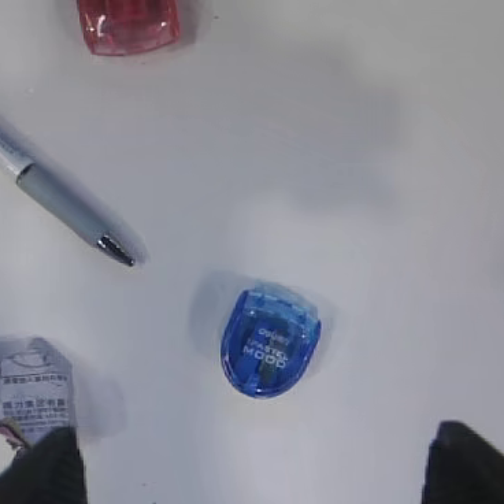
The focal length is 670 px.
Jaw opening for the blue pencil sharpener @ column 271, row 344? In centimetres, please.
Answer: 3.6 cm
Guess how far the paper wad @ column 23, row 391 is from the lens. In centimetres, please.
Answer: 26.4 cm
